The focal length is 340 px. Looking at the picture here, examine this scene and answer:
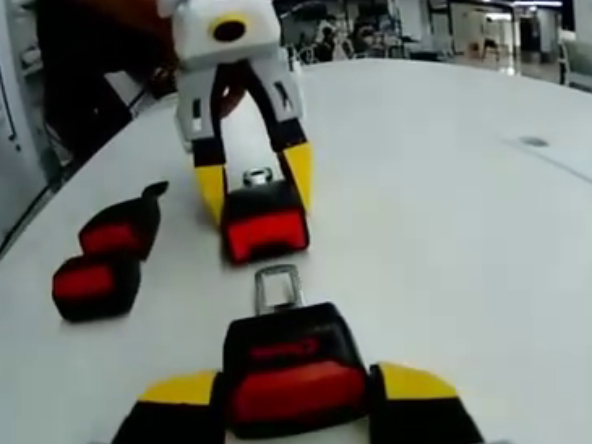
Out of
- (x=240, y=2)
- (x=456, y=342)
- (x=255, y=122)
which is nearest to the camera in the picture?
(x=456, y=342)

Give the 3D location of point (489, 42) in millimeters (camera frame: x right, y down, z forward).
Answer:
(3360, -3083, 4651)

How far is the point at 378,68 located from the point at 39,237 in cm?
107.9

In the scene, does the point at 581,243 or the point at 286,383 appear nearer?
the point at 286,383

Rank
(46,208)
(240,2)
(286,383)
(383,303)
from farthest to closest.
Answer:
(46,208) → (240,2) → (383,303) → (286,383)

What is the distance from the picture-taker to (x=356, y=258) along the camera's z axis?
7.71 inches

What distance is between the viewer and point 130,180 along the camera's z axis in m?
0.385

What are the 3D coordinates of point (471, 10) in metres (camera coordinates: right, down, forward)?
(3.120, -3.717, 4.619)

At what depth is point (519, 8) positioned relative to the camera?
4.111 meters

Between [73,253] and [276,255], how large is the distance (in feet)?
0.592

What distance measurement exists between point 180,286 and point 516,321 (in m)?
0.183

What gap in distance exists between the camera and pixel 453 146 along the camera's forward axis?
34.1cm

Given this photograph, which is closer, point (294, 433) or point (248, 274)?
point (294, 433)

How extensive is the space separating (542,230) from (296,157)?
18.2 centimetres

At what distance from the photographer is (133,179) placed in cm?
38.7

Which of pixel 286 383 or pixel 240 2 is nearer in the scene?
pixel 286 383

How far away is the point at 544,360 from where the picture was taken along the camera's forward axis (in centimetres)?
11.0

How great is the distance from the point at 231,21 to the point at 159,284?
0.174 meters

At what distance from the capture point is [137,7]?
25.1 centimetres

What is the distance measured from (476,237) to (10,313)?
32.6 centimetres

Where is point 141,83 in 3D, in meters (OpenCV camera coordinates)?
(-0.611, -0.554, 1.188)

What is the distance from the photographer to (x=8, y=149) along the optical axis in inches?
13.64

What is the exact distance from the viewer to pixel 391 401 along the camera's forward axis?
84mm
